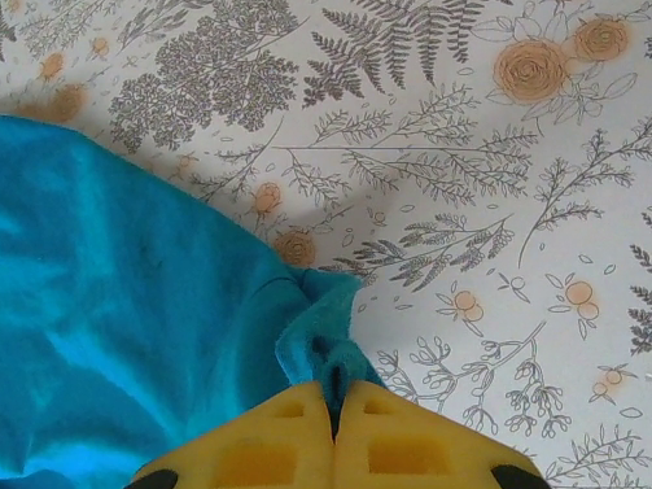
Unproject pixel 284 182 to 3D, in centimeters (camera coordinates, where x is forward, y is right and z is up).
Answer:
(31.8, -2.6, 3.9)

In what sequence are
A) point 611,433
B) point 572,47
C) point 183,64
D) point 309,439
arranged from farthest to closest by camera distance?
point 183,64, point 572,47, point 611,433, point 309,439

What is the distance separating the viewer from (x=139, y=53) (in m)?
0.37

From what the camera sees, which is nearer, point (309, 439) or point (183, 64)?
point (309, 439)

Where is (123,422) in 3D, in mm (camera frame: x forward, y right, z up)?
(274, -108, -95)

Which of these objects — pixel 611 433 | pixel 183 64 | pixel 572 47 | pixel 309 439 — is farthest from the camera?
pixel 183 64

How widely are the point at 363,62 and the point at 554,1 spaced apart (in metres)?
0.12

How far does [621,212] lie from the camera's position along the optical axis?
0.863 ft

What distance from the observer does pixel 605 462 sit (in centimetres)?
24.8

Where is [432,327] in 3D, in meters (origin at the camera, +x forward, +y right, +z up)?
(0.280, 0.058, -0.045)

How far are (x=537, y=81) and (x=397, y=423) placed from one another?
26.6 cm

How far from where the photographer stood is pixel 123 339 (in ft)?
0.91

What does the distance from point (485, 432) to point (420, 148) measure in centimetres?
15.9

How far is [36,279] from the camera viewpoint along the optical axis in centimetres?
30.1

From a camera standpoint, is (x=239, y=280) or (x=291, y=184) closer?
(x=239, y=280)

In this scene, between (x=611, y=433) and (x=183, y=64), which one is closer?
(x=611, y=433)

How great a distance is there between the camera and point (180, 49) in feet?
1.17

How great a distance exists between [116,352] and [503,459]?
0.25 m

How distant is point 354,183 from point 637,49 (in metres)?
0.17

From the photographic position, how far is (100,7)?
385 mm

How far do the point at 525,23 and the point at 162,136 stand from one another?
0.806 feet

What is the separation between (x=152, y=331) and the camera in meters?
0.28

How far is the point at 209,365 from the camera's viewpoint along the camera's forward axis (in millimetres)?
262
